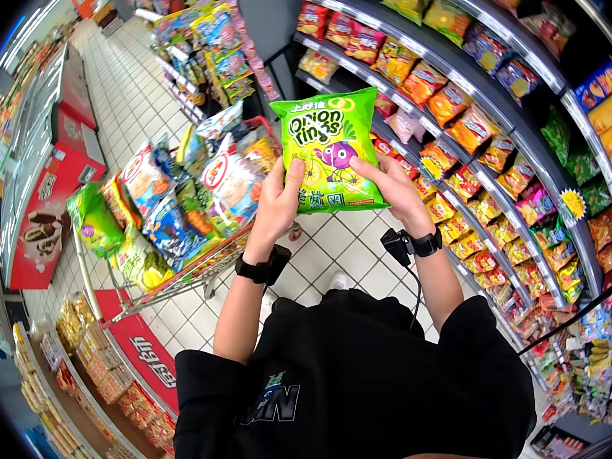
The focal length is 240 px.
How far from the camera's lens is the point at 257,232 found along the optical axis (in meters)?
0.344

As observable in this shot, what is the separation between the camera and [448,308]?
367mm

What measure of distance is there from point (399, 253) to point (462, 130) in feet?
2.132

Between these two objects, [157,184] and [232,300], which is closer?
[232,300]

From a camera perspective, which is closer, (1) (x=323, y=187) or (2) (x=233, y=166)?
(1) (x=323, y=187)

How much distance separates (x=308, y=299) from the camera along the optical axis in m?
1.404

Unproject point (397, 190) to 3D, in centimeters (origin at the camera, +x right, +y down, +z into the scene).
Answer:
(12.7, -5.5, 31.0)

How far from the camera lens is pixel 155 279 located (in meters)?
0.603

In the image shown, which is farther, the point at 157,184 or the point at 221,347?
the point at 157,184

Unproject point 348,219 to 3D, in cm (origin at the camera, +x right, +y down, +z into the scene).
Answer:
(28.1, -6.8, 155.5)

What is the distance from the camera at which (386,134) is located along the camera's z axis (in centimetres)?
106.5

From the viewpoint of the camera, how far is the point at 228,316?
34.8 centimetres

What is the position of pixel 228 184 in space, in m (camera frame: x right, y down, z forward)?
(-0.215, -0.123, 0.624)

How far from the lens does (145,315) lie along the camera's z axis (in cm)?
145.0

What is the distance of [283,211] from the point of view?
12.92 inches

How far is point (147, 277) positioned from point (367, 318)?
0.615 metres

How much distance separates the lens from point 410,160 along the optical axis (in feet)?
3.449

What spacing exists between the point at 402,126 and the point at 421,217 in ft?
2.659

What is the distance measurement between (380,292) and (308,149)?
1249mm

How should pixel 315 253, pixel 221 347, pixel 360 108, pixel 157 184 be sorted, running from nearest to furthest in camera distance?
pixel 360 108 < pixel 221 347 < pixel 157 184 < pixel 315 253

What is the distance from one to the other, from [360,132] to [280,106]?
129mm

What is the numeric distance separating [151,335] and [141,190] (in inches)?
56.32

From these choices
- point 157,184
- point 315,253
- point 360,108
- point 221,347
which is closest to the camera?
point 360,108
